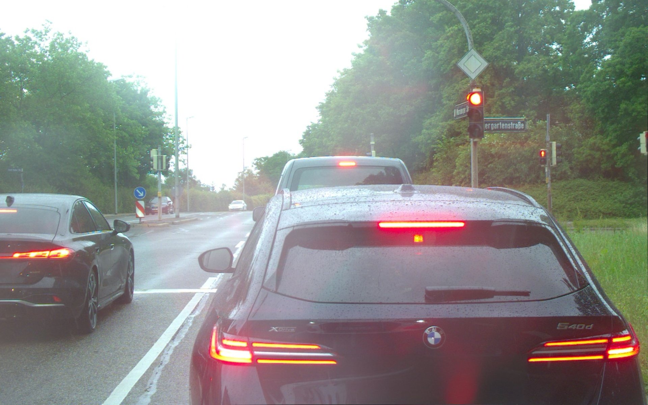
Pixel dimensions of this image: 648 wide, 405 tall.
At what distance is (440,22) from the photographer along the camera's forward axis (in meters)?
69.3

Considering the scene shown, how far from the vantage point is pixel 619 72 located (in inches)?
1901

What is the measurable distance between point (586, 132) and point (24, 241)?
42.8 metres

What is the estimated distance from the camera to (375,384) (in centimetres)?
412

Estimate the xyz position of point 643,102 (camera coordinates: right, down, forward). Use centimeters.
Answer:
(1330, -396, 4790)

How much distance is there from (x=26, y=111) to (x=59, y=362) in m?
64.3

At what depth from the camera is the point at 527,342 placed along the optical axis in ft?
13.8

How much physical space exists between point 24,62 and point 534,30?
3175 cm

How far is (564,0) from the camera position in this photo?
194 feet

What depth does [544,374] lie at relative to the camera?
416cm

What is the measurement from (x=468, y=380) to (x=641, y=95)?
48327mm

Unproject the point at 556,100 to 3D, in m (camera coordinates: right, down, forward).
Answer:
(12.61, -5.22, 62.21)

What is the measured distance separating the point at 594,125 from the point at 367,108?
15.8m

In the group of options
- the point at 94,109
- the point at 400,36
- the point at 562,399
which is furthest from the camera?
the point at 94,109

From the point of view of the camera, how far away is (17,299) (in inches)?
434

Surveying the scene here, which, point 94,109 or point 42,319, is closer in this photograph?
point 42,319

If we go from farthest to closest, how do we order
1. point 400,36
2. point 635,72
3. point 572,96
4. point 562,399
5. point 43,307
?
1. point 400,36
2. point 572,96
3. point 635,72
4. point 43,307
5. point 562,399

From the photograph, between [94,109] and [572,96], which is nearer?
[572,96]

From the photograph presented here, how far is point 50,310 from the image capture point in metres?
11.1

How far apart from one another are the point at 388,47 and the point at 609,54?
697 inches

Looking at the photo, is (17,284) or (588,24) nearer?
(17,284)

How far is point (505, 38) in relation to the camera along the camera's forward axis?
58.6m

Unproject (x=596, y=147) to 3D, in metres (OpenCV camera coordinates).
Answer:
(11.76, -2.17, 49.53)
